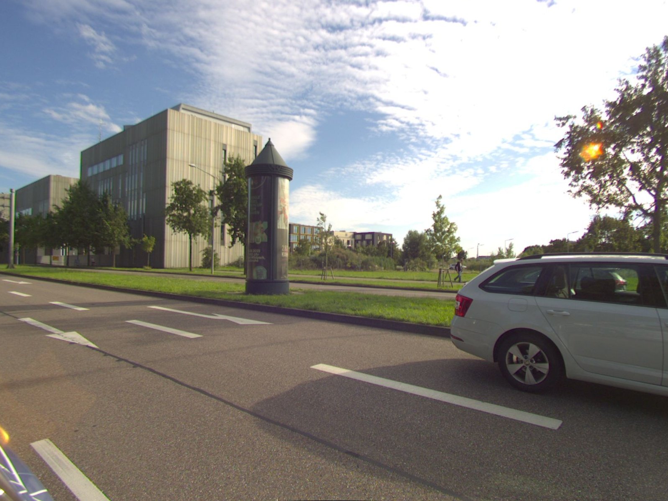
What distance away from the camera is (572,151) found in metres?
19.0

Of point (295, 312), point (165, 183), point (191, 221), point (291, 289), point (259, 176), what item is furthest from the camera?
point (165, 183)

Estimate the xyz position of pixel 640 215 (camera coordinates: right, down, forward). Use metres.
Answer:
(13.78, -1.54, 18.73)

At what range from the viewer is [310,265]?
6986cm

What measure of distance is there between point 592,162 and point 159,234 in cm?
5791

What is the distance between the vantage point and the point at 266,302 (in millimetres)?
11400

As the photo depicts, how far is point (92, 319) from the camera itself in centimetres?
987

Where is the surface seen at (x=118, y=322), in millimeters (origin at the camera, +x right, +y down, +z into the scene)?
(-4827, 1564, 9338)

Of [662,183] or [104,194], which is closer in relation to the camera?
[662,183]

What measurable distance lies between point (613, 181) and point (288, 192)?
52.1 ft

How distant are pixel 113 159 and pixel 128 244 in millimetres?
26020

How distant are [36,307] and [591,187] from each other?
22.3m

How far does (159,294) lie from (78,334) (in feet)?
23.8

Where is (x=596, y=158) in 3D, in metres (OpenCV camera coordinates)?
(11.65, -3.99, 18.46)

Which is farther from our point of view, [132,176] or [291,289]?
[132,176]

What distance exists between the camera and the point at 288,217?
1471 centimetres

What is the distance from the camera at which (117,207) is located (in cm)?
6638

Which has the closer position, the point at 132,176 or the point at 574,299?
the point at 574,299

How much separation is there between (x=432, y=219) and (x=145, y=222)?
55.0 meters

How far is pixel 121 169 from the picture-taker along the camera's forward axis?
242ft

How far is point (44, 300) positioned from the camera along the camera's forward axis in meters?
14.4

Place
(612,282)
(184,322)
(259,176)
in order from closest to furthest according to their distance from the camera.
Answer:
1. (612,282)
2. (184,322)
3. (259,176)

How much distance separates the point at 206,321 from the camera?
9612mm
